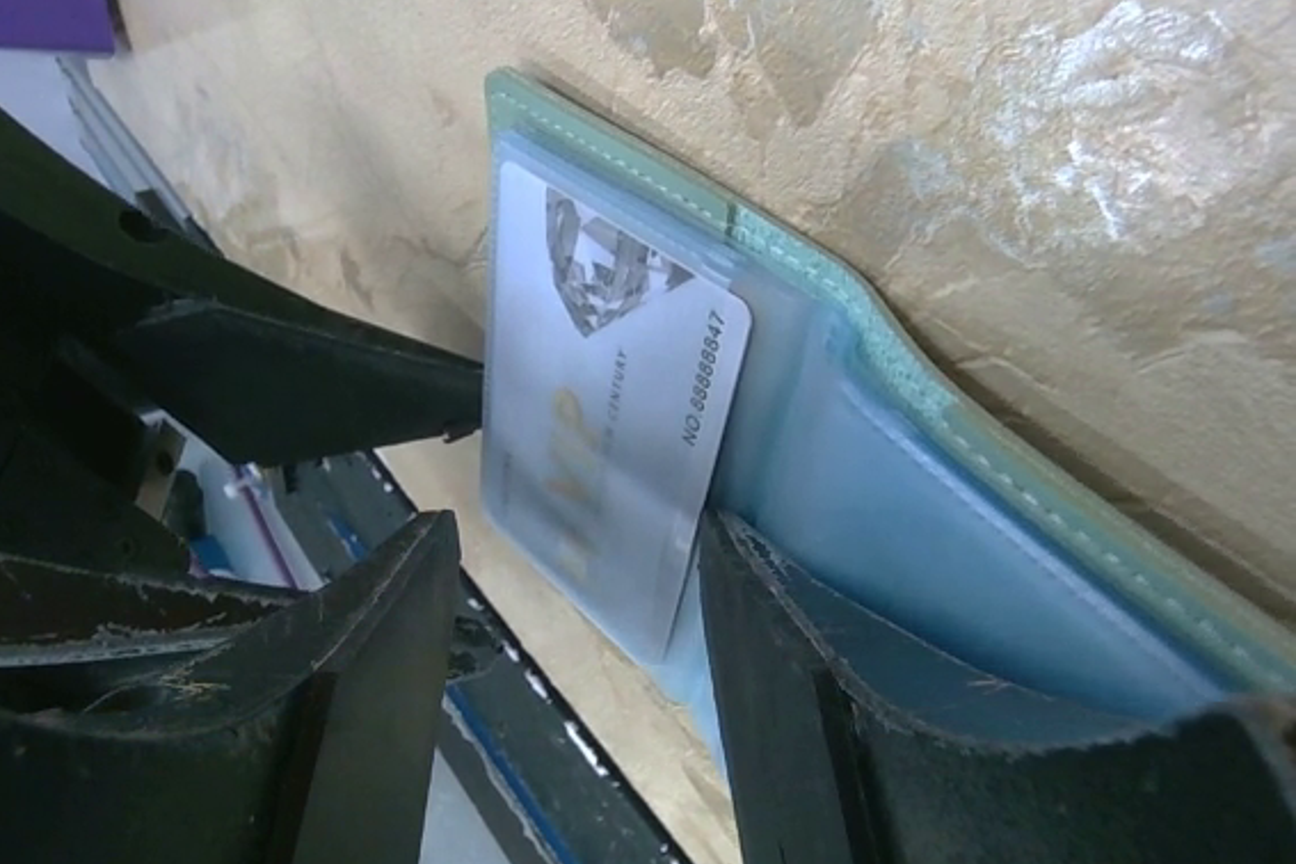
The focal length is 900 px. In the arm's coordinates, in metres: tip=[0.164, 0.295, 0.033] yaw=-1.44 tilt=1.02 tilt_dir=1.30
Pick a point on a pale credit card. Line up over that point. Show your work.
Pale credit card: pixel (618, 350)
Spot straight below the gripper: (634, 506)
Offset right in the picture ≈ -0.004 m
Offset up in the picture ≈ 0.029 m
Picture right, in the arm's axes = (cos(yaw), sin(yaw)) = (cos(-1.44), sin(-1.44)) = (0.130, -0.991)
Picture up, in the arm's axes = (-sin(yaw), cos(yaw)) = (0.991, 0.130)
Move = offset right × picture right + offset up × picture up = -0.004 × (0.130, -0.991) + 0.029 × (0.991, 0.130) = (0.028, 0.008) m
Target = tip + move = (0.164, 0.295) + (0.028, 0.008) = (0.192, 0.303) m
Distance to move = √(0.028² + 0.008²) = 0.029 m
Lined up already (within 0.02 m)? 0.029 ≥ 0.02, so no
